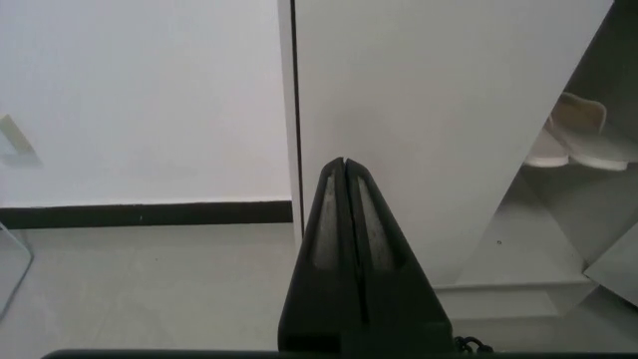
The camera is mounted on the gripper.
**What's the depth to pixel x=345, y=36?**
8.6 in

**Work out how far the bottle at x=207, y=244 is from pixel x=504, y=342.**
I don't see any bottle in this image.

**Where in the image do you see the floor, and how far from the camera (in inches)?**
x=150, y=279, 25.0 in

